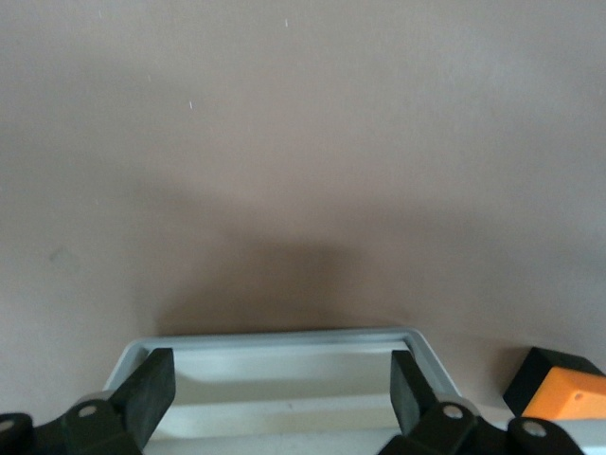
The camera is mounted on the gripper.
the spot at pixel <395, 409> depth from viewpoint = 14.2 centimeters
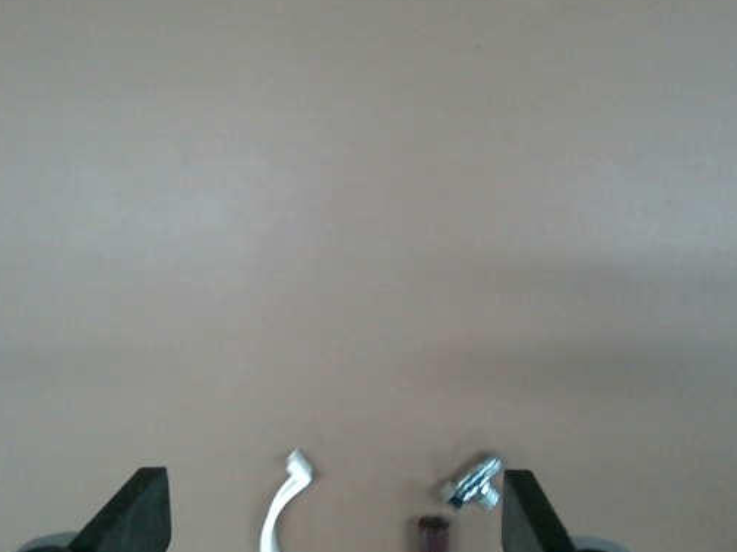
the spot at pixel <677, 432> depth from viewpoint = 52.0 centimeters
